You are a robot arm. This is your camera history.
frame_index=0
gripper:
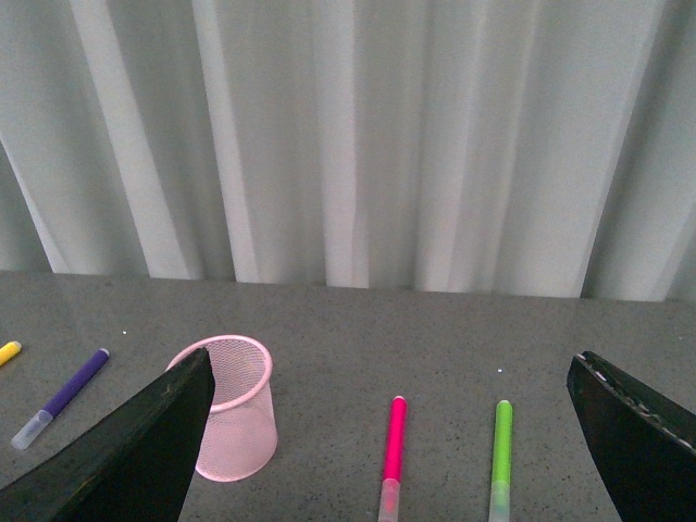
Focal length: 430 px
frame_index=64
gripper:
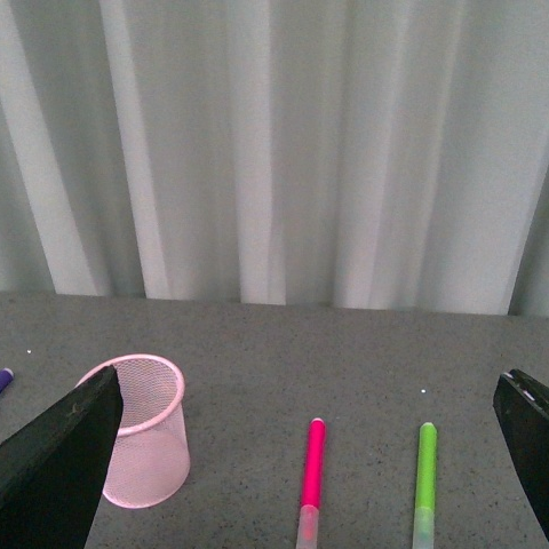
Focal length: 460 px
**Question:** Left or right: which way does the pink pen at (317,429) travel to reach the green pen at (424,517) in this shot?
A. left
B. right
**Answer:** B. right

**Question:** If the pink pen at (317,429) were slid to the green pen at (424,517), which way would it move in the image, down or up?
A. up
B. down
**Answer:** B. down

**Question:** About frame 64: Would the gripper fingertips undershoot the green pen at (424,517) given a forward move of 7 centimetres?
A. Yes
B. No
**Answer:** A. Yes

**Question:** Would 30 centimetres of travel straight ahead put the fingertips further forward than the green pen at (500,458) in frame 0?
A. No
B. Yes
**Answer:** B. Yes

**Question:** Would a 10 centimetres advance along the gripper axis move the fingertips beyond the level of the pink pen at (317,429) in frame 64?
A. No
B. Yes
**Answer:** A. No

